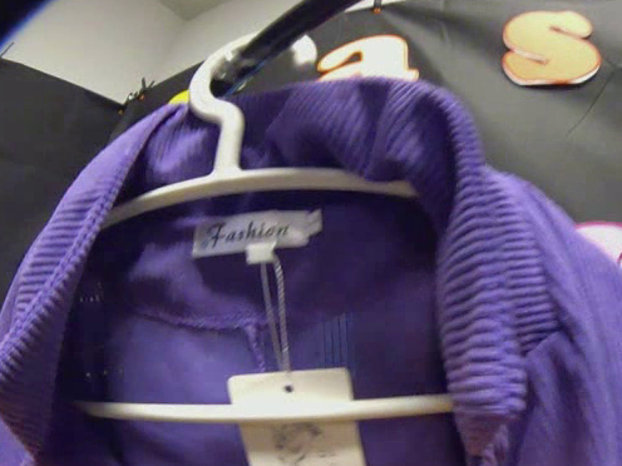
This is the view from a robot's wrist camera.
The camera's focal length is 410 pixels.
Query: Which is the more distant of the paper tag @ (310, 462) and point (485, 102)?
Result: point (485, 102)
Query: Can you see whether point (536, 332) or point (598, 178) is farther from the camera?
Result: point (598, 178)
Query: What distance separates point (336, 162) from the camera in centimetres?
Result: 14.9
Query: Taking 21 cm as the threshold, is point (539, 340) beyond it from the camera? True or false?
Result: false
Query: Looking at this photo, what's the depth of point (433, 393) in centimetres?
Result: 12.1
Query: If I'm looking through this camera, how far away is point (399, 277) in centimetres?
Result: 13.8
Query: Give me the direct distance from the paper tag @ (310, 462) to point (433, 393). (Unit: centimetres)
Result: 5.6
